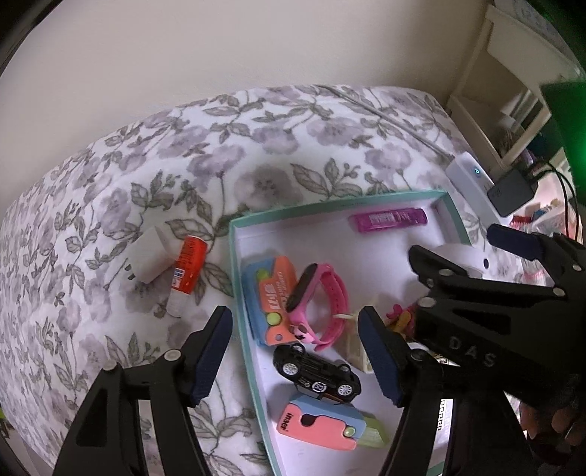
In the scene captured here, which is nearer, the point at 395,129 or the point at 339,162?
the point at 339,162

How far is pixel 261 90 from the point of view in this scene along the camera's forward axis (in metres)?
0.315

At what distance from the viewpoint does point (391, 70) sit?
32.1cm

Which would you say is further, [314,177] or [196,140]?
[196,140]

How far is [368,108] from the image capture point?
0.297 m

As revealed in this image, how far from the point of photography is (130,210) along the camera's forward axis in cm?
23.5

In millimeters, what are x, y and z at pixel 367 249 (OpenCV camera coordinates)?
(71, 11, 212)

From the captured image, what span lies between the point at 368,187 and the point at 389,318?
0.143m

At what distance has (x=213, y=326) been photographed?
3.68 inches

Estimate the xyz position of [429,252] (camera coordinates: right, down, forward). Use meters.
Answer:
(0.083, 0.008, 0.122)

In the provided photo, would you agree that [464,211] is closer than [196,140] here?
Yes

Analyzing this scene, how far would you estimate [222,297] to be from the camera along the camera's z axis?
197 mm

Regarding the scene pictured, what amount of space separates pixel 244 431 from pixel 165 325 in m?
0.125

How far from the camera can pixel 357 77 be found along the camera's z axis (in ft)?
1.096

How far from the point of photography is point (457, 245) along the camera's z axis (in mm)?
167

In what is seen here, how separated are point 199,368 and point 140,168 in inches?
11.80

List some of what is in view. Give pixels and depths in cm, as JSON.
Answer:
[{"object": "black toy car", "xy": [316, 370], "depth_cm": 14.4}, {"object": "teal-rimmed white box", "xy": [234, 232], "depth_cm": 19.6}, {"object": "orange-and-blue toy", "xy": [272, 293], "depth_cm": 17.6}, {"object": "cream clip", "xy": [354, 344], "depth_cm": 16.8}, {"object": "orange glue stick", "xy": [185, 270], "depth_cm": 18.7}, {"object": "pink cutter", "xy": [319, 421], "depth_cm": 13.5}]

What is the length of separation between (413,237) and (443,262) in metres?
0.117
